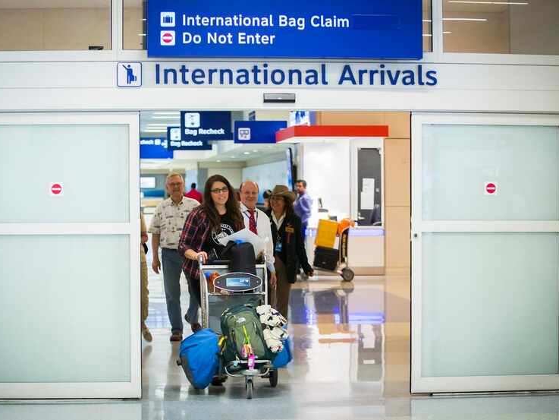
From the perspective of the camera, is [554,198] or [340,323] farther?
[340,323]

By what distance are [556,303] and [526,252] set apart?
479 millimetres

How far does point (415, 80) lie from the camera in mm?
6201

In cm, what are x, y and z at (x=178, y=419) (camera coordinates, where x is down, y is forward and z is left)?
(142, 544, 69)

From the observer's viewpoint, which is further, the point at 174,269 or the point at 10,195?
the point at 174,269

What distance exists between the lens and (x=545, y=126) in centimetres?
644

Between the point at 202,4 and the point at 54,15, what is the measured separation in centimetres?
113

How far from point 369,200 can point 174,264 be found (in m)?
7.75

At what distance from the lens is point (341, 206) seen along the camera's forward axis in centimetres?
1628

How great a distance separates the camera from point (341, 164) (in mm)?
16142

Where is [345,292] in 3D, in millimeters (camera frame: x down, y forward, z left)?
(1337, 12976, -1067)

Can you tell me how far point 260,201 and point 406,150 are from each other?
62.7 ft

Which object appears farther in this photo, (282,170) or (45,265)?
(282,170)

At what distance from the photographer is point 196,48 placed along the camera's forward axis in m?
5.92

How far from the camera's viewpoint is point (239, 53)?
5942 mm

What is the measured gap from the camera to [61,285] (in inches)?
239

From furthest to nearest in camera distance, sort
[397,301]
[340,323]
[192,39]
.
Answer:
[397,301]
[340,323]
[192,39]

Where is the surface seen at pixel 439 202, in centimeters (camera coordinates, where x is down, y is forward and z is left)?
(-6, 633, -126)

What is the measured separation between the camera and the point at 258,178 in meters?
36.9

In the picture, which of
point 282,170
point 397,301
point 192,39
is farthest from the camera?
point 282,170

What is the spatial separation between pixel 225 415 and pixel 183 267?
1.67m

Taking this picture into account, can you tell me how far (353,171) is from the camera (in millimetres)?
15606

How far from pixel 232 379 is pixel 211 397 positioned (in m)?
0.68
